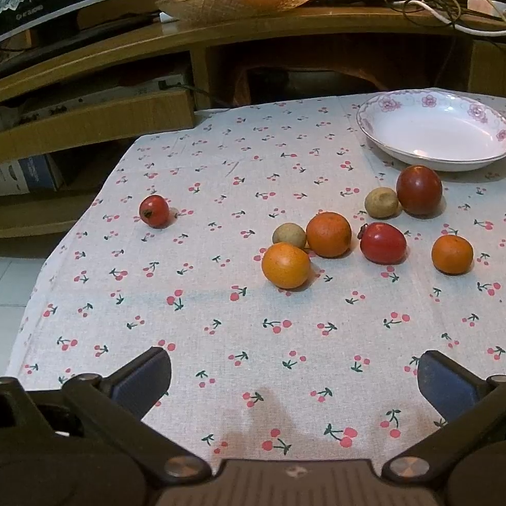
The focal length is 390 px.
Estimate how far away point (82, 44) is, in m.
0.53
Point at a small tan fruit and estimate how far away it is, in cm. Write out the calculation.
Position in the image: (382, 201)
Opposite edges: (366, 207), (398, 198)
Size in the image = √((398 - 366)² + (207 - 198)²) = 33 px
Real size ≈ 2.9 cm
Distance from the camera = focal length · real size / size in the image = 390 · 2.9 / 33 = 34.3 cm
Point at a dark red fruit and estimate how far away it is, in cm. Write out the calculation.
Position in the image: (382, 241)
Opposite edges: (360, 243), (406, 243)
Size in the image = 406 - 360 = 46 px
Real size ≈ 3.5 cm
Distance from the camera = focal length · real size / size in the image = 390 · 3.5 / 46 = 29.7 cm
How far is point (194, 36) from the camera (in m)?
0.42
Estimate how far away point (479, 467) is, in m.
0.06
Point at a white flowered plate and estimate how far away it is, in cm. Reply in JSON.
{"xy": [440, 129], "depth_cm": 41.6}
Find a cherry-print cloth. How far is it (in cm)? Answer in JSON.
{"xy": [302, 374], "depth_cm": 22.4}
